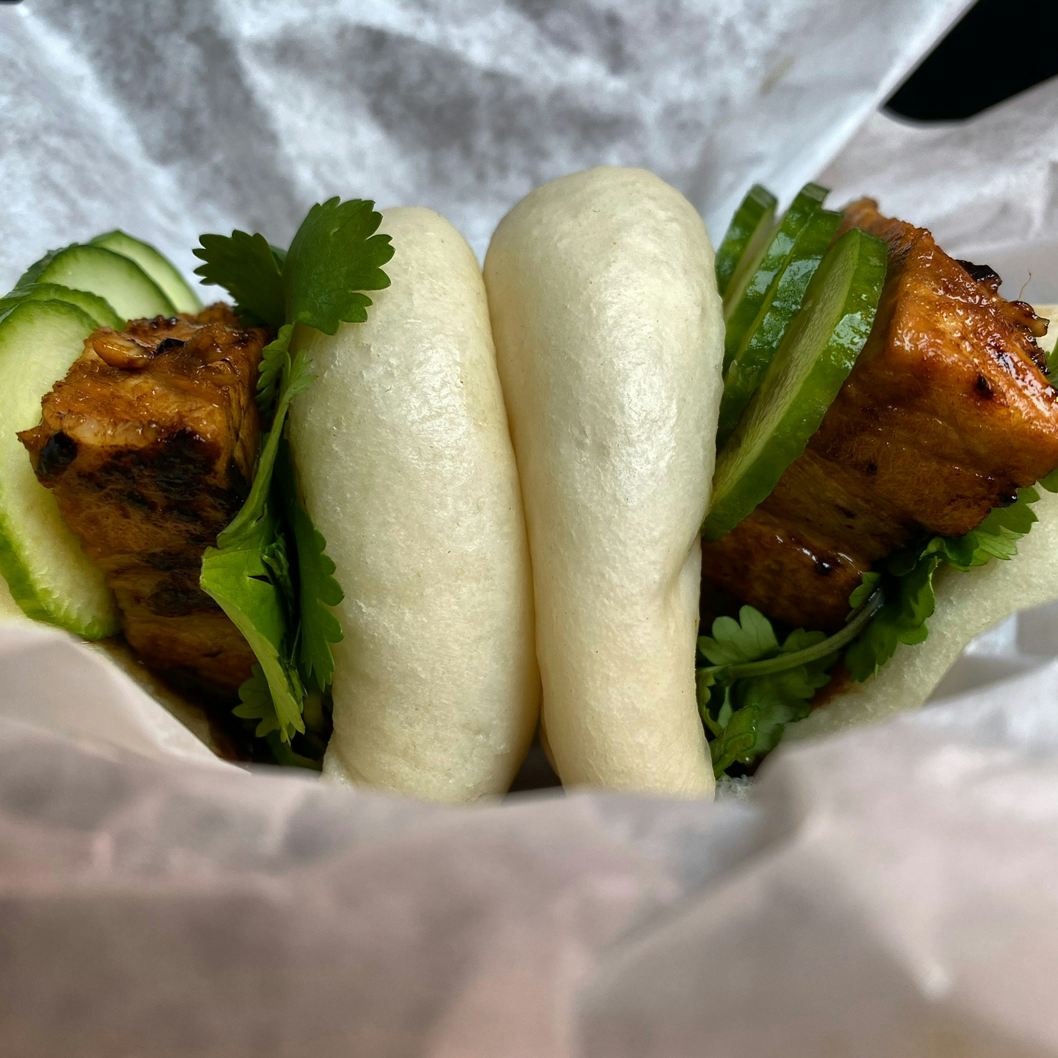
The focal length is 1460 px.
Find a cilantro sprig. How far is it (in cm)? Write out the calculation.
Location: (275, 515)
Opposite edges: (275, 756), (313, 206)
Size in pixels = sqrt((313 - 275)^2 + (756 - 206)^2) = 551 px
Actual size ≈ 7.6 cm
Depth = focal length * actual size / size in pixels = 1460 * 7.6 / 551 = 20.1 cm
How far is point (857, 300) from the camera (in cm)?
19.9
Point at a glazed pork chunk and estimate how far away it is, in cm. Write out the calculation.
Location: (159, 476)
Opposite edges: (146, 321), (178, 679)
Size in pixels = sqrt((178 - 146)^2 + (679 - 321)^2) = 359 px
Actual size ≈ 4.8 cm
Depth = focal length * actual size / size in pixels = 1460 * 4.8 / 359 = 19.5 cm
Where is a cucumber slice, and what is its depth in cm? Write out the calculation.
Location: (799, 379)
Opposite edges: (714, 537), (875, 239)
Size in pixels = sqrt((875 - 714)^2 + (537 - 239)^2) = 339 px
Actual size ≈ 4.7 cm
Depth = focal length * actual size / size in pixels = 1460 * 4.7 / 339 = 20.2 cm
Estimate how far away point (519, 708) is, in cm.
20.9
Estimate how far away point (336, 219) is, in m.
0.200
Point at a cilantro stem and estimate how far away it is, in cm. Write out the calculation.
Location: (816, 650)
Opposite edges: (729, 679), (884, 601)
Size in pixels = sqrt((884 - 729)^2 + (679 - 601)^2) = 174 px
Actual size ≈ 2.6 cm
Depth = focal length * actual size / size in pixels = 1460 * 2.6 / 174 = 21.8 cm
